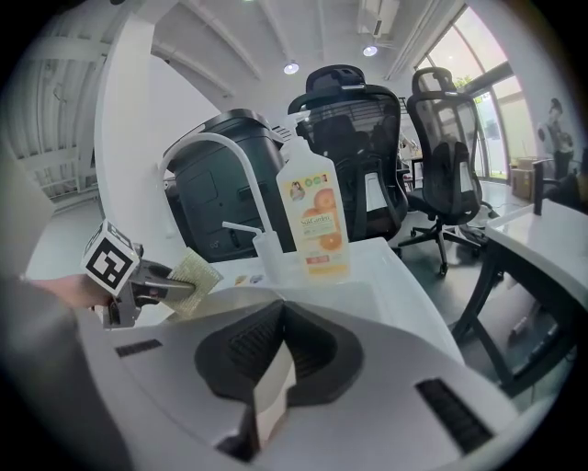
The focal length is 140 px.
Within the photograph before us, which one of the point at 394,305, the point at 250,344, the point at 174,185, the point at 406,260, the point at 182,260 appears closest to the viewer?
the point at 250,344

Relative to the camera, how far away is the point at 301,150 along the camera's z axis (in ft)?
0.679

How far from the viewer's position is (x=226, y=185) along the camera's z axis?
0.508 meters

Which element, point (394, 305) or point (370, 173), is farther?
point (370, 173)

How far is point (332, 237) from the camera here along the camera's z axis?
0.229 meters

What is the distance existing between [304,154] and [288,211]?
0.323 feet

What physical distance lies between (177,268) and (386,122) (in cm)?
87.6

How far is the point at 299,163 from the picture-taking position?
207 millimetres

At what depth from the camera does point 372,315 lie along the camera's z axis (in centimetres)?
17.5

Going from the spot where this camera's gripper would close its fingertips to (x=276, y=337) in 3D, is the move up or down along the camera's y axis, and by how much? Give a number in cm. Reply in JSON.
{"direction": "down", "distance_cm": 2.6}

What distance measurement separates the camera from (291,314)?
9.2 cm

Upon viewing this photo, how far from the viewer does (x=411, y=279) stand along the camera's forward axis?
168mm

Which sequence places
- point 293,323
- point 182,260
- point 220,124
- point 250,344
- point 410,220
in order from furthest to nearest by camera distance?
point 410,220, point 220,124, point 182,260, point 293,323, point 250,344

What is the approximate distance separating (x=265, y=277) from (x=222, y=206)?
36.4cm

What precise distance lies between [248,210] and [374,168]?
1.843ft

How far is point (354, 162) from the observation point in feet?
1.722

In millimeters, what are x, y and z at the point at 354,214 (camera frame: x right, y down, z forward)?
(303, -90, 594)

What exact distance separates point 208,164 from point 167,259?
42.5cm

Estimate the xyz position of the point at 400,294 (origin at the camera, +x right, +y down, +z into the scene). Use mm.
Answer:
(165, 88, 161)

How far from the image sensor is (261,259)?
30.2 centimetres

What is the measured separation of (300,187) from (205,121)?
1.637ft

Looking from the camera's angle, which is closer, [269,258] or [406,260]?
[269,258]

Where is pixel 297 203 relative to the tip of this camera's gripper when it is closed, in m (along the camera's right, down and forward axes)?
(0.022, -0.103, 0.116)

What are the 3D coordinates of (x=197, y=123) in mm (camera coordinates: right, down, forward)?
(-1356, -1660, 1522)

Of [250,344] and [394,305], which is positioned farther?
[394,305]

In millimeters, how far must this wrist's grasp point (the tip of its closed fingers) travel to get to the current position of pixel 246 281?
281

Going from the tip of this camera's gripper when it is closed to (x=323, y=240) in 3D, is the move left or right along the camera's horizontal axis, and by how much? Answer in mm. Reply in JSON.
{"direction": "right", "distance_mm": 69}
